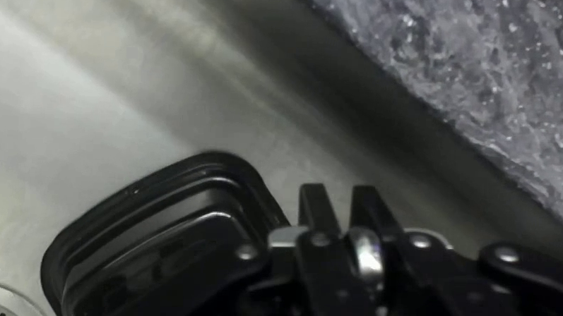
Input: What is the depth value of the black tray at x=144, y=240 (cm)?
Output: 28.8
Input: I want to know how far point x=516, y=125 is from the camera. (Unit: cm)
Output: 20.0
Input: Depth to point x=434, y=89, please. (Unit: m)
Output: 0.189
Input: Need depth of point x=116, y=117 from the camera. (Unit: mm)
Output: 316
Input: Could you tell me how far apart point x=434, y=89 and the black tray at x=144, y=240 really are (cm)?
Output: 18.0
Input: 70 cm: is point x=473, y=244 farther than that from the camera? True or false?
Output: false
